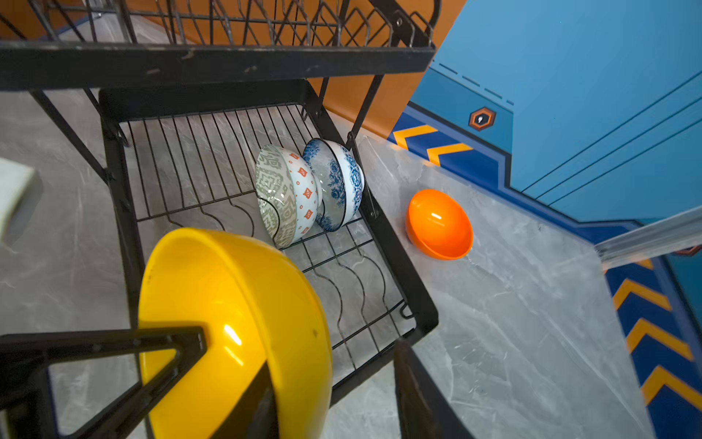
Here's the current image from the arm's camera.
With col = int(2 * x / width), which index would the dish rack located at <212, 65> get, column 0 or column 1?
column 0

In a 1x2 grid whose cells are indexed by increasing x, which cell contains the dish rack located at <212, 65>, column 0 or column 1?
column 0

